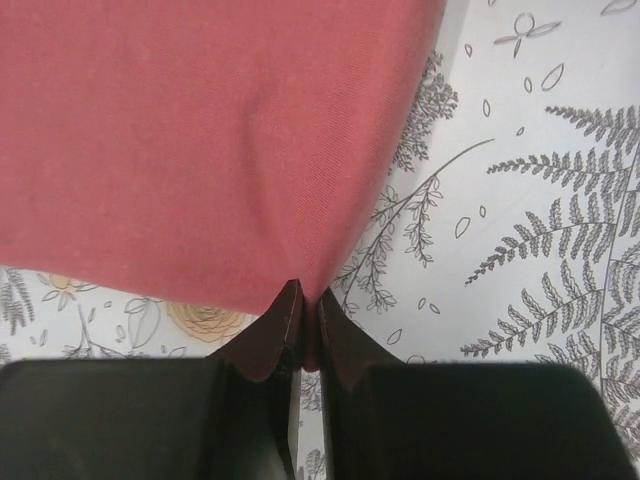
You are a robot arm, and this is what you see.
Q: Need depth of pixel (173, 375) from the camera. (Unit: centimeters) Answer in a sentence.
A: Pixel (173, 375) appears at a camera distance of 3.3 centimeters.
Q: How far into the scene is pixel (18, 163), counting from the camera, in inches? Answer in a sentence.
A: The distance between the lens and pixel (18, 163) is 6.4 inches.
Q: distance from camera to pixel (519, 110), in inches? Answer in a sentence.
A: Along the camera's viewing axis, pixel (519, 110) is 5.5 inches out.
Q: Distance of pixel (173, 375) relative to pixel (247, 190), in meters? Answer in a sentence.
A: The actual distance between pixel (247, 190) and pixel (173, 375) is close to 0.124 meters.
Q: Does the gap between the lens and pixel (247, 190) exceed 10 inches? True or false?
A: False
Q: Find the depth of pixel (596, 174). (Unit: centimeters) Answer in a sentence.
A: Pixel (596, 174) has a depth from the camera of 13.9 centimeters.
